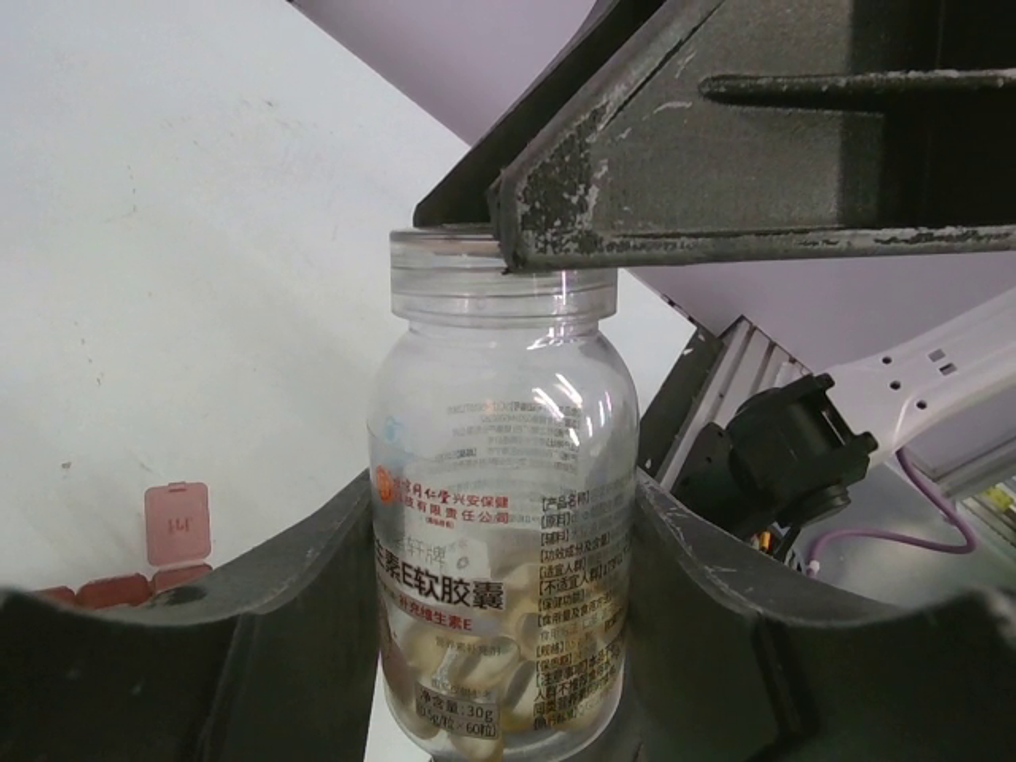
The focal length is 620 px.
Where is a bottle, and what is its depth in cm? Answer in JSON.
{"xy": [502, 419], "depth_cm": 10.1}
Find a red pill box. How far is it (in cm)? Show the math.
Location: (178, 524)
Edges: (175, 483), (180, 562)
Span in the image = √((180 − 175)² + (562 − 483)²) = 79 px
True span ≈ 4.0 cm
Distance from the camera = focal length × true span / span in the image = 620 × 4.0 / 79 = 31.4 cm
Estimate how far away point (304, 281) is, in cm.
48.0
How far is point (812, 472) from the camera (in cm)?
39.1
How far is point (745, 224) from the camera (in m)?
0.095
